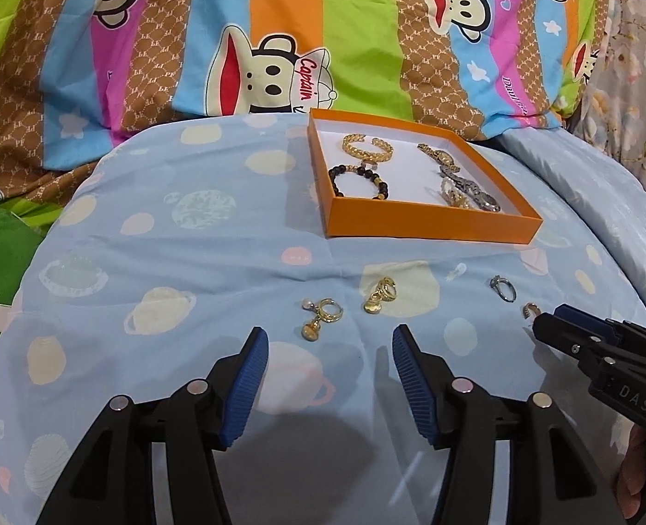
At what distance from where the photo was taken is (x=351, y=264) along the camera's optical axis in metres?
0.184

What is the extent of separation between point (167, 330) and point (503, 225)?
0.258 meters

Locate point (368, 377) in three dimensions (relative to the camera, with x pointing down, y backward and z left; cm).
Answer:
(5.8, -13.3, -2.3)

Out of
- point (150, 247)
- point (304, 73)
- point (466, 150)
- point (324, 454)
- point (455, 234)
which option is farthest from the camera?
point (304, 73)

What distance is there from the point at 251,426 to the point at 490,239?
0.743ft

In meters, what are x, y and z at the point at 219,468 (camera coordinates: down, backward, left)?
(0.090, -0.093, 0.045)

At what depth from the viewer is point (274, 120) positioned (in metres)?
0.340

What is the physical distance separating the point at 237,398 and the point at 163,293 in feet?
0.332

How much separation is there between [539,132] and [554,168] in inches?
8.80

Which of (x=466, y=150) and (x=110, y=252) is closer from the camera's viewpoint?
(x=110, y=252)

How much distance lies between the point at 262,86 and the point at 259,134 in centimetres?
13.2

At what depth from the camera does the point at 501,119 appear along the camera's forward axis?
438mm

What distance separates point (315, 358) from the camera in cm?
13.7

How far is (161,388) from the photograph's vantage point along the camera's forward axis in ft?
0.370

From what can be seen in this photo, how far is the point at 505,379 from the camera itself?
133 millimetres

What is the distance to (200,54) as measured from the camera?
0.340 m

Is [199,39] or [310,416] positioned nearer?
[310,416]

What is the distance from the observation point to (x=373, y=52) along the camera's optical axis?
0.391m

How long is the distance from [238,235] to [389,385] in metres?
0.136

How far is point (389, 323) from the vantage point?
15.6cm

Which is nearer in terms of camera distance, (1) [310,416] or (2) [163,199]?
(1) [310,416]

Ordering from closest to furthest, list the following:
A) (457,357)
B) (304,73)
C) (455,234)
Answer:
(457,357), (455,234), (304,73)

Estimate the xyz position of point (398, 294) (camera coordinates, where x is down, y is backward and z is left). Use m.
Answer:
(0.020, -0.171, -0.046)
